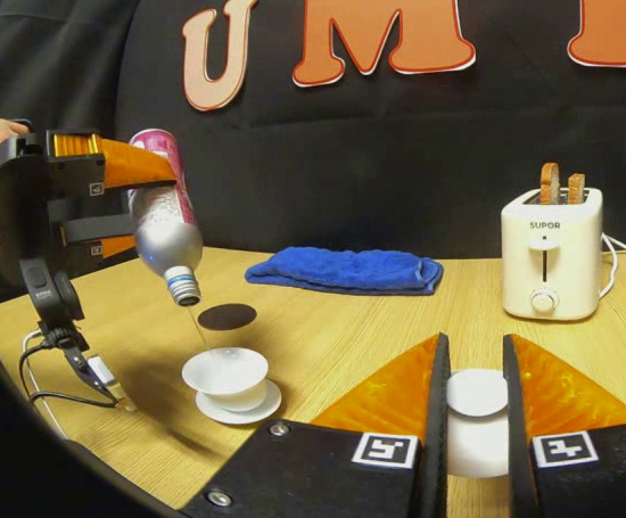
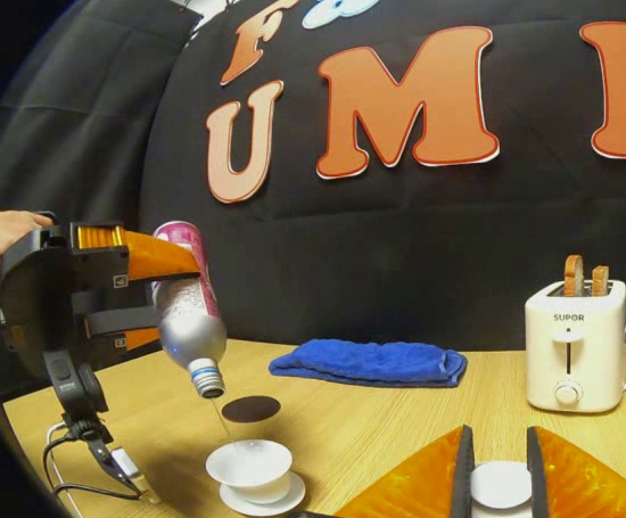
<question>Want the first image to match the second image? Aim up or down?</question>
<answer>up</answer>
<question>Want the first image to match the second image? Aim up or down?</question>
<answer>up</answer>
